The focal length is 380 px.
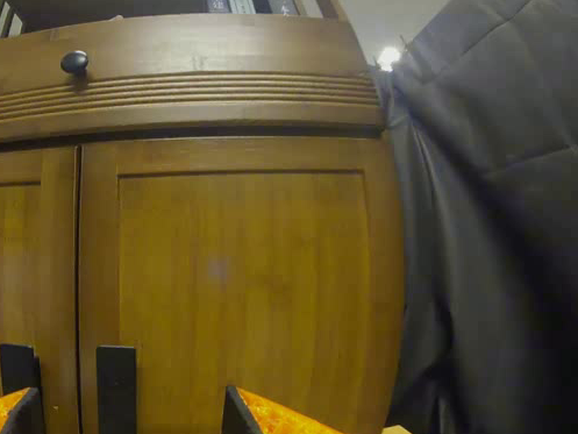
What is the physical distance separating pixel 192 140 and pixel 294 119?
8.9 cm

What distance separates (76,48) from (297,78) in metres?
0.209

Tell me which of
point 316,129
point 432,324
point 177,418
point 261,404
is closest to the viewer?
point 261,404

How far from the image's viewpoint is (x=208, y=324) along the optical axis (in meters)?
0.271

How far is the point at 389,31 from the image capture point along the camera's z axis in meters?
1.331

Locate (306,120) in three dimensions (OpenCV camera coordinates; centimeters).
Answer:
(1.9, -9.1, 31.2)

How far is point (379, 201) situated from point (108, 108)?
24.3 cm

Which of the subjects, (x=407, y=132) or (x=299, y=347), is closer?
(x=299, y=347)

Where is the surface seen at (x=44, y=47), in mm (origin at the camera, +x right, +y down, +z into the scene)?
(-216, -198, 273)

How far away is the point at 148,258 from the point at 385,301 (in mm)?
199

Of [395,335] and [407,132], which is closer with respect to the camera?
[395,335]

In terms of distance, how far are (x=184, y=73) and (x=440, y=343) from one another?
100.8cm

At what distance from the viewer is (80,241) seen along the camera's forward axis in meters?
0.255

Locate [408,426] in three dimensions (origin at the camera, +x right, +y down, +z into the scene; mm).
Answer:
(448, 683, 958)

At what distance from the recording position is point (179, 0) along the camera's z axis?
65.7cm

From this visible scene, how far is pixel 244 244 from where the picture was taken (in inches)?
11.25

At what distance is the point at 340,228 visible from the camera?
305 mm

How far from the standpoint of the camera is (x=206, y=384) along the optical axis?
263mm

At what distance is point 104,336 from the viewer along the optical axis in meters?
0.248

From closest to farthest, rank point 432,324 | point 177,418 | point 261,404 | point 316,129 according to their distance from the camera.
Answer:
point 261,404, point 177,418, point 316,129, point 432,324

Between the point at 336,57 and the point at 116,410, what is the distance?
0.401m

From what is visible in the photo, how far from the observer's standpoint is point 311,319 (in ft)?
0.948

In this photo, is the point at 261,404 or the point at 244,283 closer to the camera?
the point at 261,404
